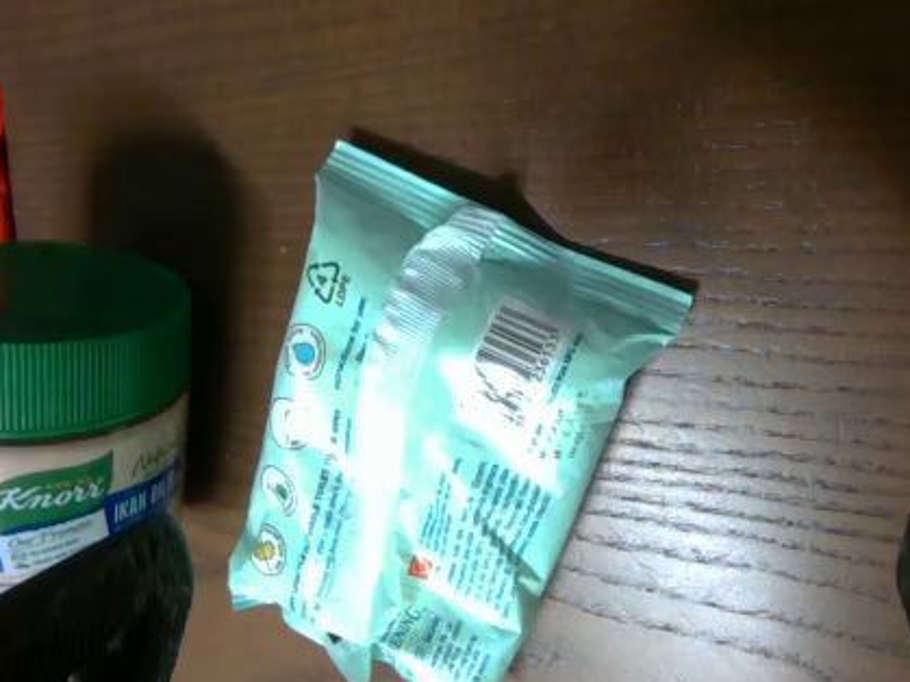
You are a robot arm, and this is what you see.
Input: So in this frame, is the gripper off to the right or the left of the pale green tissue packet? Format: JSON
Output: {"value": "right"}
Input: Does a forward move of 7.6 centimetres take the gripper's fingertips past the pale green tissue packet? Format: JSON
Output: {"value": true}
